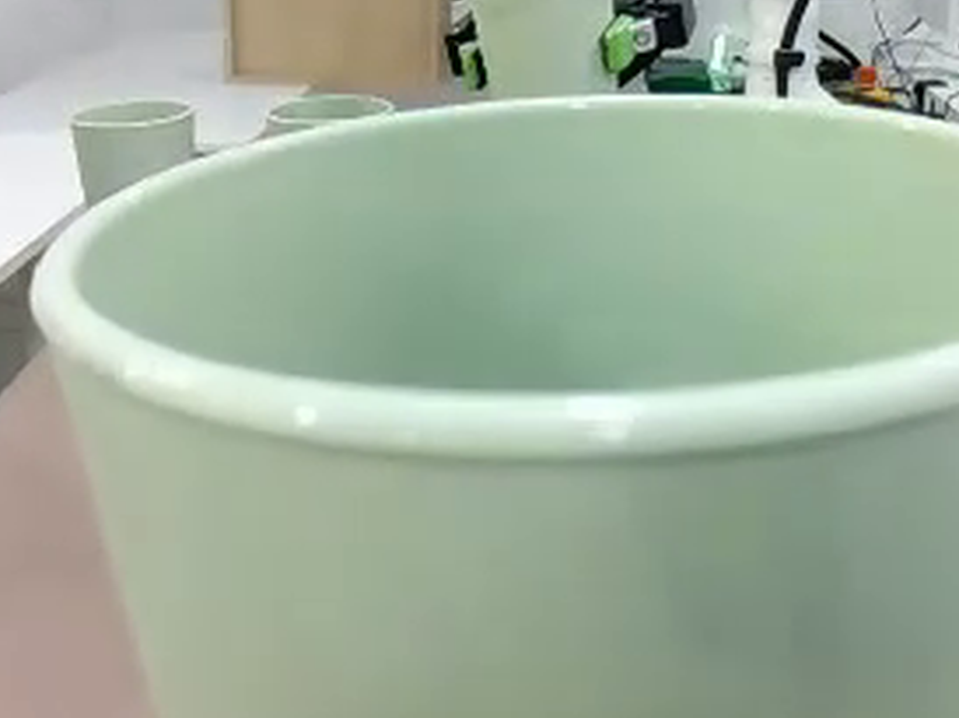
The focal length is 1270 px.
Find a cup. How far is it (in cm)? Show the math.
Position in the image: (127, 141)
Endpoints: (80, 158), (193, 135)
Size in pixels = √((193 − 80)² + (158 − 135)²) = 115 px
True size ≈ 8.1 cm
Depth = focal length × true size ÷ size in pixels = 1270 × 8.1 ÷ 115 = 89.5 cm
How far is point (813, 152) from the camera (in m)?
0.113
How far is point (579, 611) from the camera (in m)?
0.061
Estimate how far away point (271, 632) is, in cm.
6.8
